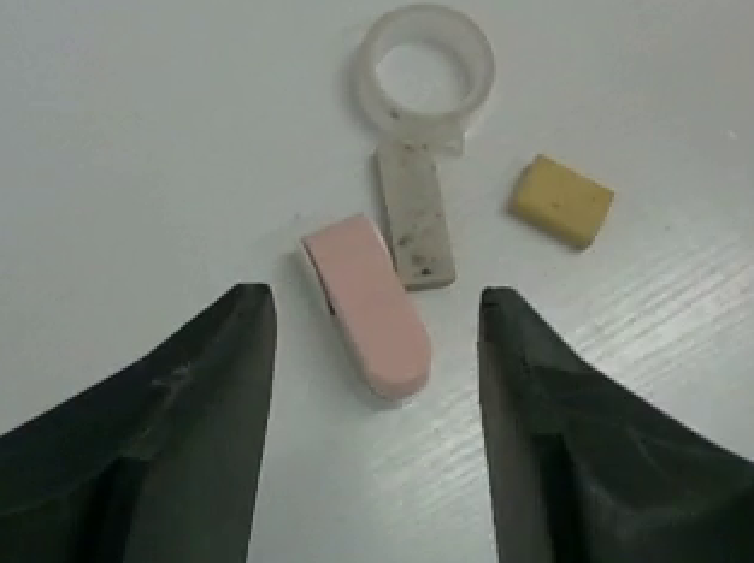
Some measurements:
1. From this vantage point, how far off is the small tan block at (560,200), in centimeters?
34.1 centimeters.
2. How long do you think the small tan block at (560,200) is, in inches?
1.3 inches.
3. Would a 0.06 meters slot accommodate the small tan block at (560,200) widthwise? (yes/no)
Yes.
